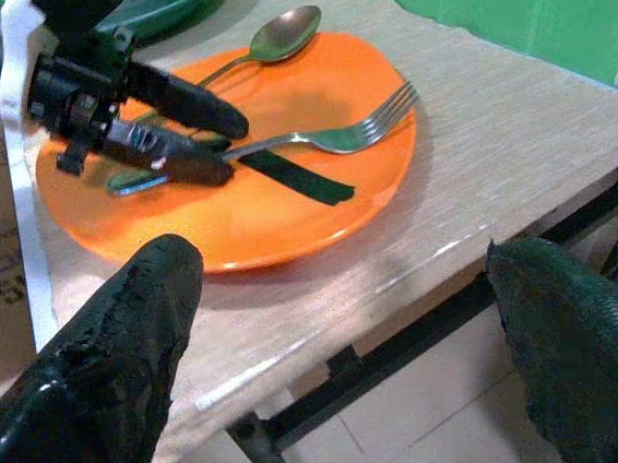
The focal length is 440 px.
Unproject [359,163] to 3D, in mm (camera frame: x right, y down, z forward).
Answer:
(27, -37, 237)

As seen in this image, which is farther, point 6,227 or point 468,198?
point 6,227

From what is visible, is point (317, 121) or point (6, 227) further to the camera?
point (6, 227)

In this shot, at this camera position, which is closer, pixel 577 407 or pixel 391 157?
pixel 577 407

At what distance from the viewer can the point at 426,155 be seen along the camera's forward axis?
0.244 m

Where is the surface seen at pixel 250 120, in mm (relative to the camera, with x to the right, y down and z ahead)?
(-38, -71, 282)

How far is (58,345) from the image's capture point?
61 mm

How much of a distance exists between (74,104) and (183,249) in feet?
0.514

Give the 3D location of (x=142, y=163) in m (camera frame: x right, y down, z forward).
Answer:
(-0.087, -0.036, 0.231)

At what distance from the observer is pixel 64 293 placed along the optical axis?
0.213m

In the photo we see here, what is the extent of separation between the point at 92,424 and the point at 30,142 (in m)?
0.322

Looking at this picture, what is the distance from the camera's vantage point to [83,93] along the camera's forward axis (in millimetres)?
210

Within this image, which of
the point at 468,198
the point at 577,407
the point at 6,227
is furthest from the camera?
the point at 6,227

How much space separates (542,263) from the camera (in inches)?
3.20

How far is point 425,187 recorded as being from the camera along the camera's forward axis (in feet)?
0.746

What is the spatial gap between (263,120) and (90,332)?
23.3 cm

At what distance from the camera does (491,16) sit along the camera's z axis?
31.0 cm

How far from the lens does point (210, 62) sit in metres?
0.334

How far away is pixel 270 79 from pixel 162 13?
0.483 feet

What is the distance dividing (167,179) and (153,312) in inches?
7.24

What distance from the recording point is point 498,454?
0.718 meters

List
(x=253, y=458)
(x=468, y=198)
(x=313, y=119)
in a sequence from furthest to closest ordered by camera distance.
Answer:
(x=253, y=458)
(x=313, y=119)
(x=468, y=198)

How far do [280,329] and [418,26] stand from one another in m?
0.283
